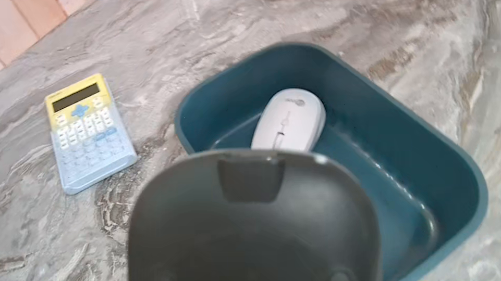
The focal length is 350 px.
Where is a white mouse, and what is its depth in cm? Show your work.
Location: (288, 118)
Edges: (260, 117), (324, 121)
Apparent span = √((324 − 260)² + (121 − 117)²) = 64 px
Actual span ≈ 6.4 cm
Depth = focal length × actual span ÷ apparent span = 350 × 6.4 ÷ 64 = 35.0 cm
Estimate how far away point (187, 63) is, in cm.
47.0
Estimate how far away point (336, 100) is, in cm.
36.0
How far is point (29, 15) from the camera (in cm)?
55.7
